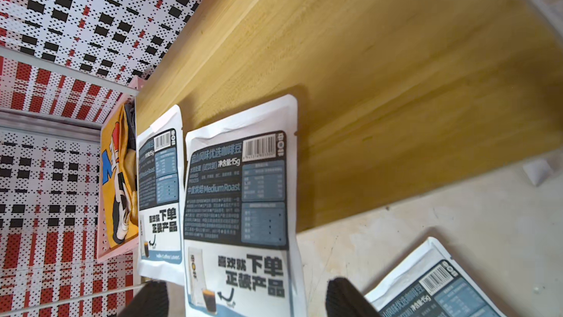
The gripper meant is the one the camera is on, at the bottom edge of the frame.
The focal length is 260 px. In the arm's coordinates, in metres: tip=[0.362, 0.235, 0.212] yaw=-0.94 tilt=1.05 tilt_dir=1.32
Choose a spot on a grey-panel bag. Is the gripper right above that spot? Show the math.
Grey-panel bag: pixel (239, 238)
Where the gripper would land: (300, 287)
Error right in the picture: about -0.034 m
Error up in the picture: about 0.019 m
Picture right, in the arm's axes = (cos(yaw), sin(yaw)) = (cos(-0.94), sin(-0.94)) = (0.590, -0.808)
Picture up, in the arm's axes = (-sin(yaw), cos(yaw)) = (0.808, 0.590)
Move = error right * picture right + error up * picture up = -0.034 * (0.590, -0.808) + 0.019 * (0.808, 0.590) = (-0.005, 0.039) m
Goal = tip + move = (0.362, 0.235) + (-0.005, 0.039) = (0.357, 0.274) m
Distance to move = sqrt((-0.005)^2 + 0.039^2) = 0.039 m
Lined up (within 0.02 m)? 0.039 >= 0.02, so no
